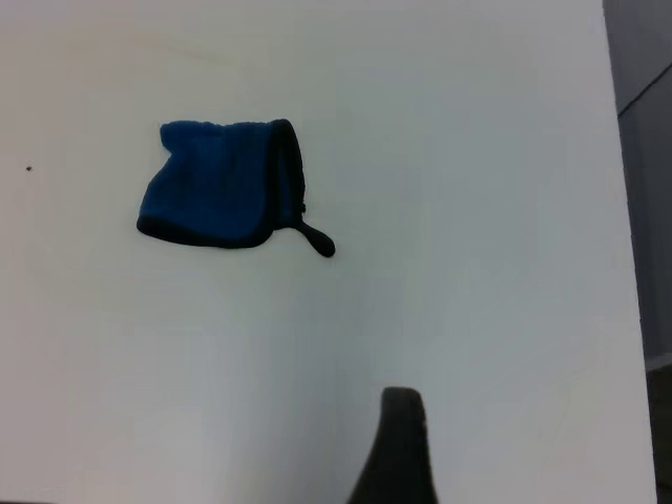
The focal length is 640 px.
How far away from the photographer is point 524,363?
20.47 inches

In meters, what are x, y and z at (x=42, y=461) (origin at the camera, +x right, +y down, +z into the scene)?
(-0.197, 0.140, 0.441)

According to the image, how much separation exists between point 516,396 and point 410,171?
209mm

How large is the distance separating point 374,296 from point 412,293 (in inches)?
1.27

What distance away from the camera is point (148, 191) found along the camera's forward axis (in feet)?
1.69

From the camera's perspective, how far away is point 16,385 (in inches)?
17.91

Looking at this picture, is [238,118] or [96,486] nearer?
[96,486]

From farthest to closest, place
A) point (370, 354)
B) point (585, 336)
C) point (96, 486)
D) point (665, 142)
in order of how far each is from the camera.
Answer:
point (665, 142) > point (585, 336) > point (370, 354) > point (96, 486)

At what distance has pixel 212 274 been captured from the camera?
1.654ft

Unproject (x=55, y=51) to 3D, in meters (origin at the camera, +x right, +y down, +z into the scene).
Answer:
(-0.236, -0.176, 0.552)

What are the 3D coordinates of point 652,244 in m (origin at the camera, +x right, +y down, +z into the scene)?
(0.475, -0.020, 0.952)

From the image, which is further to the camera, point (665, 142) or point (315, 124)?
point (665, 142)

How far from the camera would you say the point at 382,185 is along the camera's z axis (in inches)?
21.90

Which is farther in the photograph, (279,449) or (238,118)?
(238,118)

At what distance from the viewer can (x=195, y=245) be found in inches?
20.03

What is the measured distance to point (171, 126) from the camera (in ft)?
1.77

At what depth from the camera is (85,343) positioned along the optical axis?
1.547ft

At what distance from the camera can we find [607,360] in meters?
0.53

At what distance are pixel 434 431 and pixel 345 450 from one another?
70mm

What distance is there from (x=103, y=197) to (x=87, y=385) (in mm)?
149

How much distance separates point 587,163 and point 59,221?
18.26 inches

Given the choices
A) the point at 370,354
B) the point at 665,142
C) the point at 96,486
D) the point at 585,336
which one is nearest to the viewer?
the point at 96,486

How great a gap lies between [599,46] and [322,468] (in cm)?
49.4
